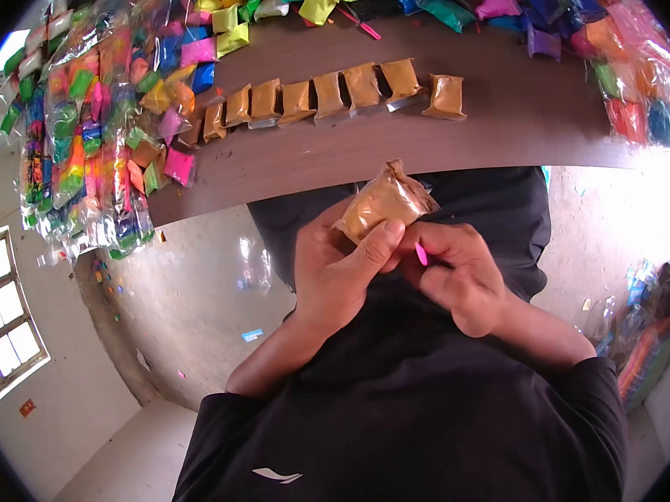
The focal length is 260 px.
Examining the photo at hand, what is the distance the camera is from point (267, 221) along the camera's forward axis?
47.4cm

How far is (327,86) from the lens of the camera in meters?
0.27

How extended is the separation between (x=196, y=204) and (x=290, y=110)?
0.773 ft

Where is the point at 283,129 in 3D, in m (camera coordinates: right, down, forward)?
(-0.070, -0.165, 0.316)

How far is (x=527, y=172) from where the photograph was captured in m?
0.32

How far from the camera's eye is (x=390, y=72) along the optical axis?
23.9cm

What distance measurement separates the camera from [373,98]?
262mm

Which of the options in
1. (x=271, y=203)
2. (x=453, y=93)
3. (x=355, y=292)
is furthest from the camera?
(x=271, y=203)

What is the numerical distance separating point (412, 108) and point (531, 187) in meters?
0.24

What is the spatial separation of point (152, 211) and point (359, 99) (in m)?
0.45

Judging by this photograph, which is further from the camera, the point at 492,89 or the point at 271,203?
the point at 271,203

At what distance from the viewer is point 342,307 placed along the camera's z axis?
19.7cm

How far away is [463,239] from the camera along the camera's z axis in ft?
0.57

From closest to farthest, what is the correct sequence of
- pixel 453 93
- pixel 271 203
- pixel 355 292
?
pixel 355 292
pixel 453 93
pixel 271 203

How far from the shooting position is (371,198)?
0.18 metres

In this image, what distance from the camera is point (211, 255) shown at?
1.24m

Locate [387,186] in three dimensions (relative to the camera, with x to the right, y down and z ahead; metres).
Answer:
(0.037, -0.046, 0.179)

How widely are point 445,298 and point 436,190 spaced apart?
305 millimetres

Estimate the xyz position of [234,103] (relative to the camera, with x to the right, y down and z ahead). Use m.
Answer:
(-0.140, -0.205, 0.296)

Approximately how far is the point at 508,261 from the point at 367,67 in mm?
351

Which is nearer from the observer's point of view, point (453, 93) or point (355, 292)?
point (355, 292)

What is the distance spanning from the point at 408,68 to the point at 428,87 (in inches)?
1.45
